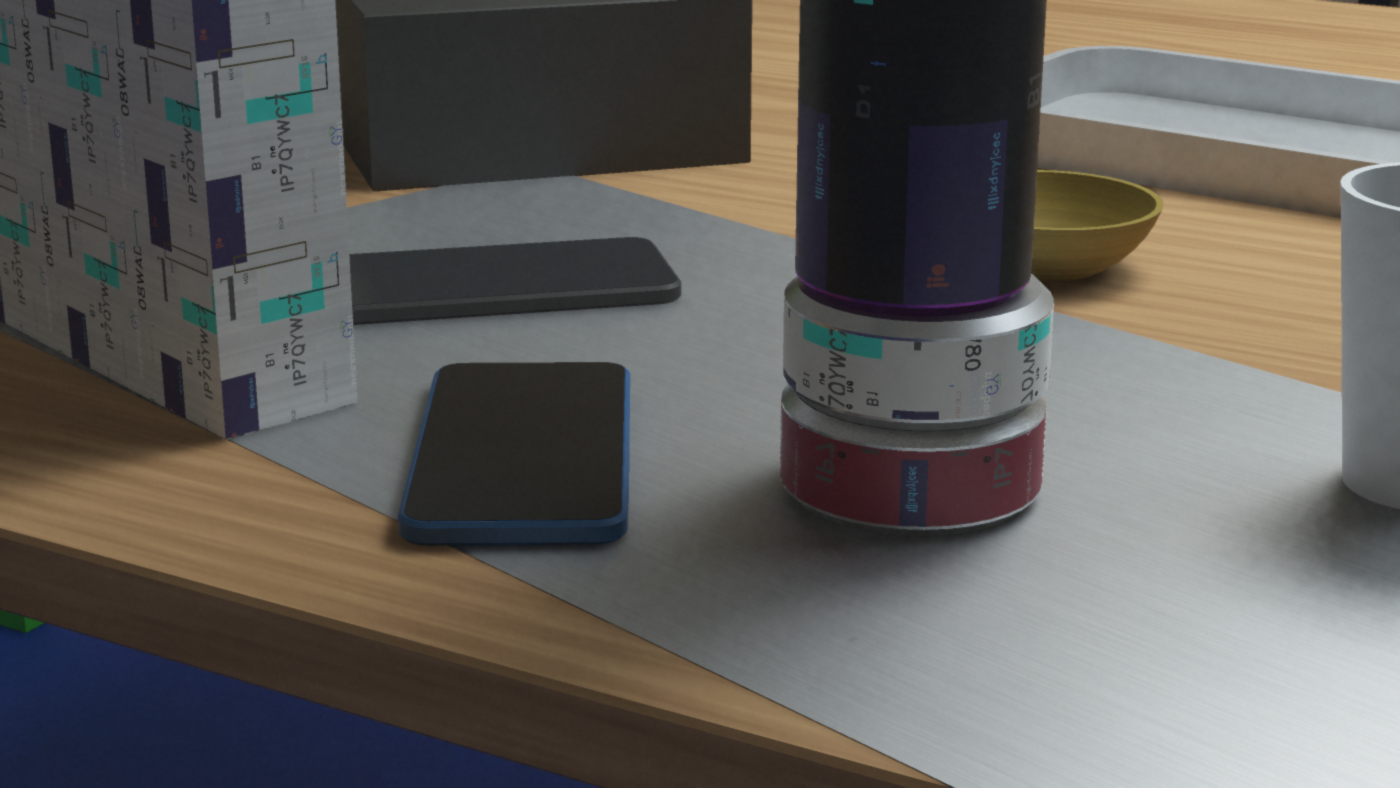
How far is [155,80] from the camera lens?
74.3 cm

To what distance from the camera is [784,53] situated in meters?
1.377

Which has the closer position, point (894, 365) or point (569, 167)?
point (894, 365)

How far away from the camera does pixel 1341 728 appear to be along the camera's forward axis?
22.77 inches

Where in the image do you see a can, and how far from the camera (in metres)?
(918,361), 0.668 metres

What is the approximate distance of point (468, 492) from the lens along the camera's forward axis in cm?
70.3

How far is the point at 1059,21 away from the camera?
147.6 cm

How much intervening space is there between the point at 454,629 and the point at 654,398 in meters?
0.193

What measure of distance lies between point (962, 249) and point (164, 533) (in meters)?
0.262

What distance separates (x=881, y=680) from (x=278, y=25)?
30.5 centimetres

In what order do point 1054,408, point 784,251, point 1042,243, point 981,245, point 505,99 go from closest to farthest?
point 981,245 < point 1054,408 < point 1042,243 < point 784,251 < point 505,99

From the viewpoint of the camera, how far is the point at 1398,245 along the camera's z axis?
679 millimetres

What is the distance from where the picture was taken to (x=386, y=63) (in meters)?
1.052

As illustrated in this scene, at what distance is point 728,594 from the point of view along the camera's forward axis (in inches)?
25.70

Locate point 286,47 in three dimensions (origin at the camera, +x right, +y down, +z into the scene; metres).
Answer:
(-0.138, -0.115, 0.741)

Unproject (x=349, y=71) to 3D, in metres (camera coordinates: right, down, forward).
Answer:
(-0.174, -0.160, 1.104)

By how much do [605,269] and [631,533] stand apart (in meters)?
0.251

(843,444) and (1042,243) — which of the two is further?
(1042,243)
